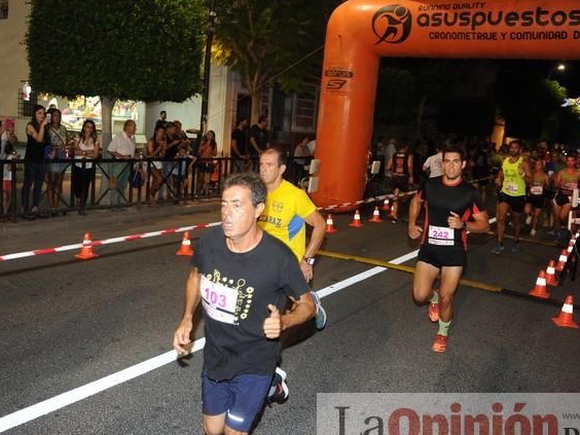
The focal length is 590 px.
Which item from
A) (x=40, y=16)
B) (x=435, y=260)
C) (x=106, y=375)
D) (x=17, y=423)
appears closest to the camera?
(x=17, y=423)

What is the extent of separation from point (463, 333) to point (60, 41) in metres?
12.8

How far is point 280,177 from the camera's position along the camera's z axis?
17.7ft

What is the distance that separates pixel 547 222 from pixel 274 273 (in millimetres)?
13398

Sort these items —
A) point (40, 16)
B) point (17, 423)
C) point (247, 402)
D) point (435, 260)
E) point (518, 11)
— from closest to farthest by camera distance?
point (247, 402), point (17, 423), point (435, 260), point (518, 11), point (40, 16)

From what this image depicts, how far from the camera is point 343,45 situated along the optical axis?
13.1 m

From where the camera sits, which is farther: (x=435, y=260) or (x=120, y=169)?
(x=120, y=169)

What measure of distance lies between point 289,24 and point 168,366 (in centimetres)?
1752

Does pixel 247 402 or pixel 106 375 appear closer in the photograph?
pixel 247 402

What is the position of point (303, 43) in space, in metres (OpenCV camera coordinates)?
(0.51, -6.38, 21.38)

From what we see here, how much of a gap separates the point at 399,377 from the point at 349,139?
29.1 ft

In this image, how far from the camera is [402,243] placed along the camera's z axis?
1127 cm

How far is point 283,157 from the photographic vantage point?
5474 mm

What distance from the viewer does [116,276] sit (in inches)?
297

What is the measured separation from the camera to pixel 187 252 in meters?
8.91

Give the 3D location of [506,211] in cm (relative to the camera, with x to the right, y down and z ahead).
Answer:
(409, -12, 1106)

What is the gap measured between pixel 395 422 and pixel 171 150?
33.3 feet

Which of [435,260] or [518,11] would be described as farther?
[518,11]

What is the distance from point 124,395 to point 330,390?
1.59 meters

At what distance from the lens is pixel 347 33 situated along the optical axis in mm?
12985

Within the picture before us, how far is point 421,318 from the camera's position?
6838mm

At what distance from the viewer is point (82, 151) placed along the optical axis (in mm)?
11445

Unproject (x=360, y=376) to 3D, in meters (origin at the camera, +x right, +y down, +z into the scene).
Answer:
(0.60, 1.36, 5.06)
